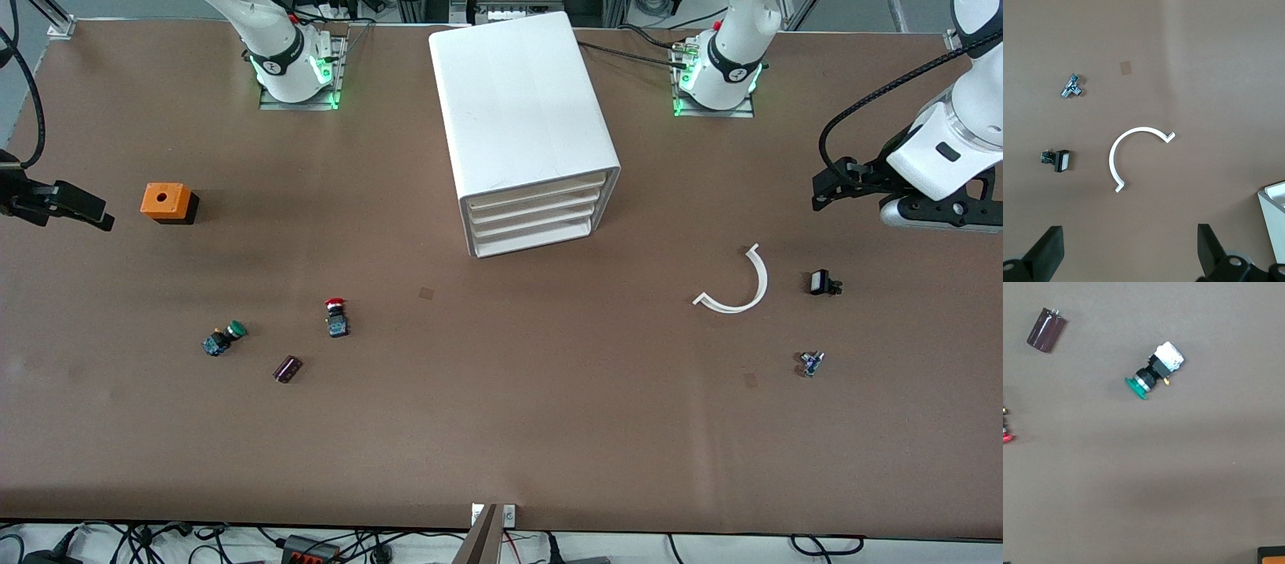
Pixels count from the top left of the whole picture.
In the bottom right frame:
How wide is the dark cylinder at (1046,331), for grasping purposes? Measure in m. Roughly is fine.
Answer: 0.03 meters
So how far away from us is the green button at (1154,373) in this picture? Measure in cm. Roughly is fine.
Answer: 52 centimeters
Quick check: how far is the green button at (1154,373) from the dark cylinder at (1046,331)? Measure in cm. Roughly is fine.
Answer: 15 centimeters
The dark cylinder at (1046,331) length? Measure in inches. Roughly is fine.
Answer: 2 inches
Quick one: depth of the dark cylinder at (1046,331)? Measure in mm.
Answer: 512 millimeters
